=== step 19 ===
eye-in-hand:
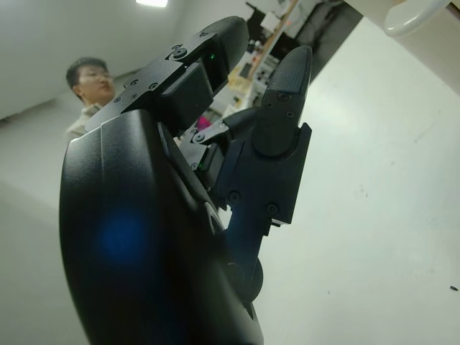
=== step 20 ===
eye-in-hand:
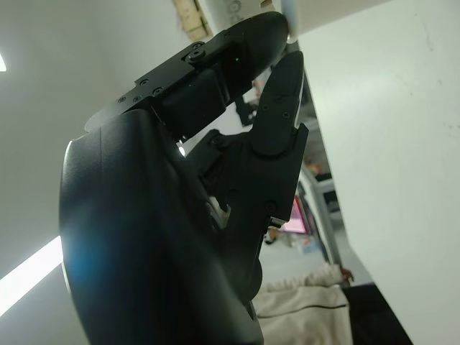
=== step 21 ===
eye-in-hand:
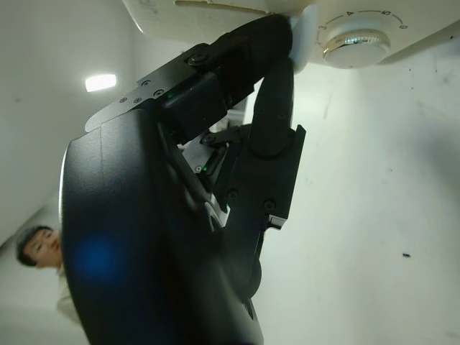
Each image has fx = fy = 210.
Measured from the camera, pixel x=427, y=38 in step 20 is 14.4 cm away.
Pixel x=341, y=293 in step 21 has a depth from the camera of 9.5 cm.
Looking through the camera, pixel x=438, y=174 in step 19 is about 14.6 cm away.
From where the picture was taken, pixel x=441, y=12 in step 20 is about 12.5 cm away.
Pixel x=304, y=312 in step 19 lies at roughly 19.2 cm from the camera.
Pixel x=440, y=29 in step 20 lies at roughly 13.1 cm from the camera.
